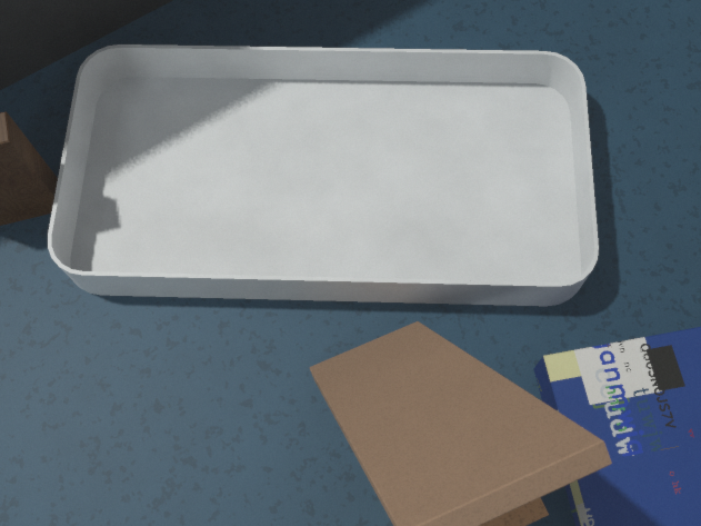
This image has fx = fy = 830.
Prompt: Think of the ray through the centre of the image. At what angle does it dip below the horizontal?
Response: 69°

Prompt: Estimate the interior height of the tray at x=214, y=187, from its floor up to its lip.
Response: 0.034 m

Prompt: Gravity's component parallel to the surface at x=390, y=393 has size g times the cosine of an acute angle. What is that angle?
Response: 29°

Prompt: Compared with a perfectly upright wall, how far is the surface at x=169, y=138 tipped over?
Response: 90°

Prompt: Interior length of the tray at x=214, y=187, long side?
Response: 0.328 m

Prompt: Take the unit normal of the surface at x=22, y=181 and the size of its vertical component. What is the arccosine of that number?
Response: 90°

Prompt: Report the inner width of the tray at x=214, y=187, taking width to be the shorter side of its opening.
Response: 0.160 m

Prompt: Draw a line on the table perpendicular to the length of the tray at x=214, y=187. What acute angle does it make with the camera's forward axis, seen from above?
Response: 2°

